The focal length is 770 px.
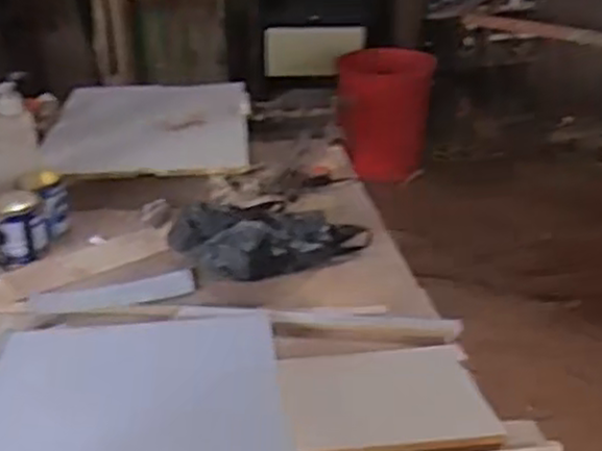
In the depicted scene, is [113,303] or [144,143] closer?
[113,303]

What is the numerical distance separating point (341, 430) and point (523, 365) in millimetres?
1718

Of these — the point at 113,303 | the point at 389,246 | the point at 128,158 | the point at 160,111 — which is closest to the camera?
the point at 113,303

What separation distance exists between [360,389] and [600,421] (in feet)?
5.308

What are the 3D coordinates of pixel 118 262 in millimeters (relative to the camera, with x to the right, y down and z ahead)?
(-385, 79, 1612)

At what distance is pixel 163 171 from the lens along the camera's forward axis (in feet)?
6.526

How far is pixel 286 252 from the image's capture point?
4.970 feet

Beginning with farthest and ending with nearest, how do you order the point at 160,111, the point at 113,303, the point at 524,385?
the point at 524,385 → the point at 160,111 → the point at 113,303

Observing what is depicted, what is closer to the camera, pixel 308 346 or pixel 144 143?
pixel 308 346

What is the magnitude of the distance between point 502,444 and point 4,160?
3.921ft

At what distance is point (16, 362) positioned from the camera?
3.998 ft

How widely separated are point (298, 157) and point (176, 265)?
638 mm

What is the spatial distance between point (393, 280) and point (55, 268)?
0.714 m

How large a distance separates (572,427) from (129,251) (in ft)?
5.415

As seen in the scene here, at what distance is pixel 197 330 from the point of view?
4.538ft

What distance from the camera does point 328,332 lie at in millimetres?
1383

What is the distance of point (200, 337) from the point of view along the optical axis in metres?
1.353

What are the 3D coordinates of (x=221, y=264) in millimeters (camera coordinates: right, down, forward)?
(-160, 78, 1552)

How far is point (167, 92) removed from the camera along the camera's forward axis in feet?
8.000

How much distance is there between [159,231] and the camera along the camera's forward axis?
1.737 meters

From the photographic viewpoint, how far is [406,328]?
4.628ft

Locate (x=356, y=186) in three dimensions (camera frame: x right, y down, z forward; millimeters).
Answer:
(135, -94, 1898)

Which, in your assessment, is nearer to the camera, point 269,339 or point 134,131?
point 269,339
